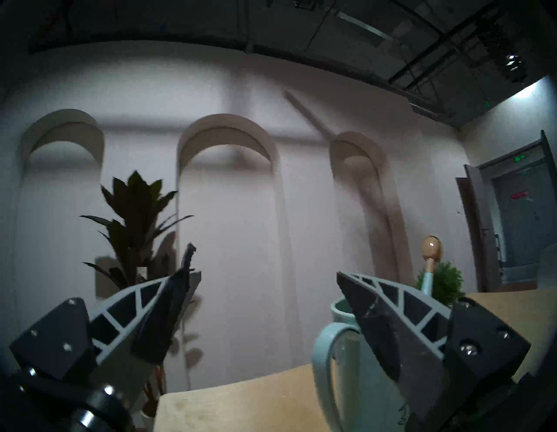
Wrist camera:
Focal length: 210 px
**Question:** If I'm looking through this camera, how far away is point (x=284, y=34)? Measure in centimeters. Answer in JSON.
**Answer:** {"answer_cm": 290}

**Question:** Say which is more distant from the camera: point (x=338, y=108) or point (x=287, y=12). Answer in JSON.
**Answer:** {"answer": "point (x=287, y=12)"}

**Question:** Report the point-to-point distance between point (x=104, y=114) and point (x=338, y=108). Measure in centimeters. Answer in JSON.
**Answer:** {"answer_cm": 211}

**Question:** So is point (x=312, y=158) further from the camera than 100cm, would you say? Answer in JSON.
**Answer:** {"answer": true}

**Question:** 200cm: is point (x=434, y=69) farther than that from the camera? Answer in JSON.
**Answer:** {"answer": true}

**Question:** Tell me the distance from the camera to point (x=442, y=162). Measure in centimeters. Answer in JSON.
**Answer:** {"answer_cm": 307}

